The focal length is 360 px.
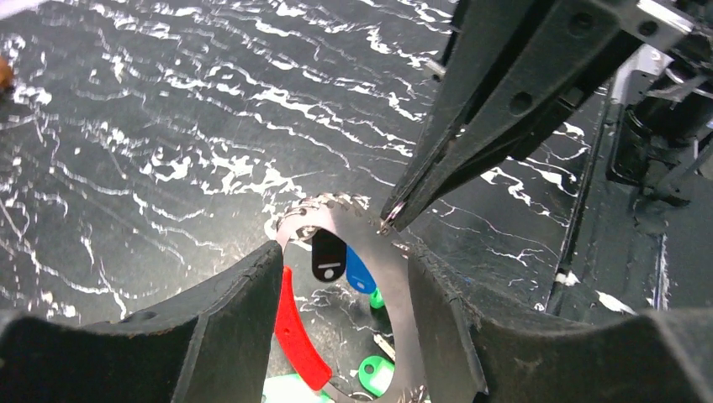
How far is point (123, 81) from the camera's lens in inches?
15.57

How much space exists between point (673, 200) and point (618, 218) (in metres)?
0.058

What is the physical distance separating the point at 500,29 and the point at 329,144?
0.226 m

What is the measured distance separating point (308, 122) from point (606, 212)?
0.289 m

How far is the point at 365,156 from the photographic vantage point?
34.2 cm

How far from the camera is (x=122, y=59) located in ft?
1.377

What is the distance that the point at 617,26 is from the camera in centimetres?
11.8

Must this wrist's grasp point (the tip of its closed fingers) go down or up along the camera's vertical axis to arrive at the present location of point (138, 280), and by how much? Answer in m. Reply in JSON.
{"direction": "down", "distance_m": 0.037}

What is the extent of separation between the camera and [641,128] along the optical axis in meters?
0.362

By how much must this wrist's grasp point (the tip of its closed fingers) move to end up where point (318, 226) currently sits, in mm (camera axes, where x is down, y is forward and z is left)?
(-7, 33, 13)

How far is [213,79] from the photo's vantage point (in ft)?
1.324

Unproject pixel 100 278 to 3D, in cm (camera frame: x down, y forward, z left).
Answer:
(5.3, 26.0, 18.1)

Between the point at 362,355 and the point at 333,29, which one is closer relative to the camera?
the point at 362,355

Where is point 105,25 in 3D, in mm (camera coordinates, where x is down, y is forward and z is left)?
(-231, 461, 314)

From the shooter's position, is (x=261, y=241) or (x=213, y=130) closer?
(x=261, y=241)

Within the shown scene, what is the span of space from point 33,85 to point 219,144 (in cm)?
23.2

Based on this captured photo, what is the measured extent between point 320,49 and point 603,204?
0.349 m

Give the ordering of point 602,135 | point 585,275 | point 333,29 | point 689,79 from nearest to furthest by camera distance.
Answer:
point 585,275 → point 689,79 → point 602,135 → point 333,29

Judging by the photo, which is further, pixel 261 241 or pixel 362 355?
pixel 261 241

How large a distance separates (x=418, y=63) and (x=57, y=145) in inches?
15.28

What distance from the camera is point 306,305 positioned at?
255 mm

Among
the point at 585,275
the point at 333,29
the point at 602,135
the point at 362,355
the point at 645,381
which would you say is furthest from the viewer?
the point at 333,29

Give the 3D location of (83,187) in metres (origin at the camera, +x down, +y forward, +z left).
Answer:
(-0.015, 0.308, 0.228)

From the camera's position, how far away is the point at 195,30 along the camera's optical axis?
18.22 inches

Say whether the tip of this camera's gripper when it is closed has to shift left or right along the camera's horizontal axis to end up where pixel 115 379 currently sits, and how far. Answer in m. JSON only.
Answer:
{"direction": "left", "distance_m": 0.029}

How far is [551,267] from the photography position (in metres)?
0.281

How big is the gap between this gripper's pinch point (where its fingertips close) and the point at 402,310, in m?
0.042
